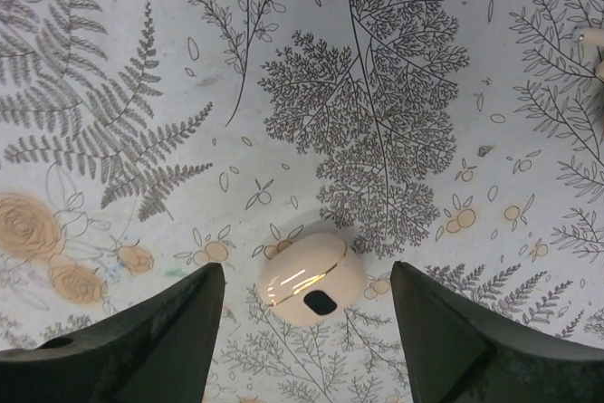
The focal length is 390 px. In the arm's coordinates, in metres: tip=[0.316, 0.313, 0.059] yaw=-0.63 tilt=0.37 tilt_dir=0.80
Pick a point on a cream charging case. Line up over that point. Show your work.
Cream charging case: at (311, 283)
Going straight down, the gripper lands at: (302, 205)
Error right in the image ≈ 0.003 m
Error up in the image ≈ -0.031 m
Image right, in the arm's axes = (cos(yaw), sin(yaw)) = (cos(-0.63), sin(-0.63)) = (0.808, -0.589)
Image up, in the arm's axes = (-sin(yaw), cos(yaw)) = (0.589, 0.808)
Move = error right × image right + error up × image up = 0.003 × (0.808, -0.589) + (-0.031) × (0.589, 0.808) = (-0.016, -0.027) m
Goal = tip + move = (0.316, 0.313) + (-0.016, -0.027) = (0.300, 0.286) m
Distance to move = √((-0.016)² + (-0.027)²) = 0.031 m
Lined up before the move (within 0.02 m)? 0.031 ≥ 0.02, so no
